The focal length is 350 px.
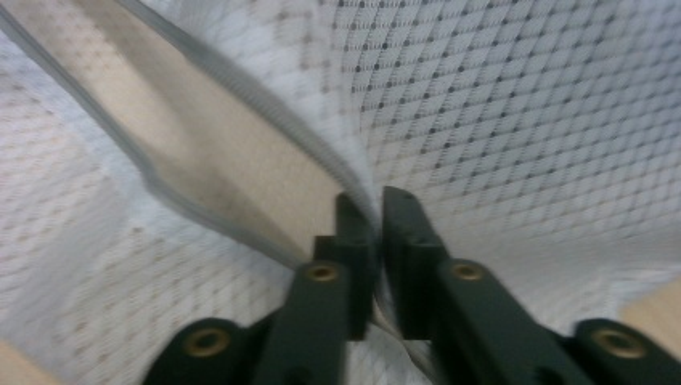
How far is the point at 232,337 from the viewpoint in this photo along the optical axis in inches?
2.17

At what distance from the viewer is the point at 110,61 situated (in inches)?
5.98

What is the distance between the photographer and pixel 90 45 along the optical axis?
0.150 metres

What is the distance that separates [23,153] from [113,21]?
0.072 metres

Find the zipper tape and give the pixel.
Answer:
[265, 103]

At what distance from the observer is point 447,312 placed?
6.4 cm

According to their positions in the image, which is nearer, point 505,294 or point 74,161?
point 505,294

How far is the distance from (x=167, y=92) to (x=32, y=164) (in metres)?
0.057

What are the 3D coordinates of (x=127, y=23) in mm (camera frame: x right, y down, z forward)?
(-96, -77, 157)

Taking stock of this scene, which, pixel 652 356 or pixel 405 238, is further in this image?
pixel 405 238

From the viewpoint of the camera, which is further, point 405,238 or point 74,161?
point 74,161

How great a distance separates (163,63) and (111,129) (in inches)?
1.50

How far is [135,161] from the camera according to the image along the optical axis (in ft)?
0.464

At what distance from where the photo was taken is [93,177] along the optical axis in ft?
0.441

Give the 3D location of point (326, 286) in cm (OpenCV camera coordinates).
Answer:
(-0.2, 1.8, 6.6)

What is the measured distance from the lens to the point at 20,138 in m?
0.124

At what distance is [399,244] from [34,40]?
0.166 metres

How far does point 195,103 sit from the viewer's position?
155 mm
